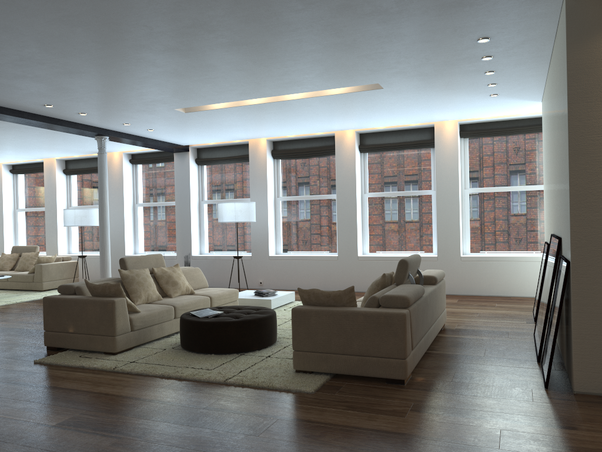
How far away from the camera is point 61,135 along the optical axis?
370 inches

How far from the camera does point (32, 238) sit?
13383 mm

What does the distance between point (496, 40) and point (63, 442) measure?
4.83 m

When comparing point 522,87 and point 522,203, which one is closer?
point 522,87

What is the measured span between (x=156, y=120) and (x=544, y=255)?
604 centimetres

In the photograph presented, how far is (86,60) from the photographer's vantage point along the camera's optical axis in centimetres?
522

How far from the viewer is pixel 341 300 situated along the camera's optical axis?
4.49 metres

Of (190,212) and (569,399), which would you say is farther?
(190,212)

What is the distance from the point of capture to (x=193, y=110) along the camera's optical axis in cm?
770

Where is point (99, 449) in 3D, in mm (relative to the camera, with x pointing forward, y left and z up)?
(3116, 1203, -1337)

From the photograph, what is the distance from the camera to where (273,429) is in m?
3.35

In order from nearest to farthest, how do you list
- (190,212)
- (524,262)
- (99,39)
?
(99,39) → (524,262) → (190,212)

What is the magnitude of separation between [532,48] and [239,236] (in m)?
7.18

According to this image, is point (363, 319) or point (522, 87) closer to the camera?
point (363, 319)

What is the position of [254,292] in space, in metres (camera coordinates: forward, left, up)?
(8.27, 0.73, -1.06)

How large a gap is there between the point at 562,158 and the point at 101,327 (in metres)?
4.66

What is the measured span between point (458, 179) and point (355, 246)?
2.19 meters

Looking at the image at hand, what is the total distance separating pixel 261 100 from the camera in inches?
286

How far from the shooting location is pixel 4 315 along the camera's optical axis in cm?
805

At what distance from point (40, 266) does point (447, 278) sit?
8.16 meters

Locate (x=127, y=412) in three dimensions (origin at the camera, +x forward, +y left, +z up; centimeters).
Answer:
(372, 124, -133)

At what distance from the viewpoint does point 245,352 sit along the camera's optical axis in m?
5.29

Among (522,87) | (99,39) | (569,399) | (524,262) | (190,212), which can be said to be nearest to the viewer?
(569,399)
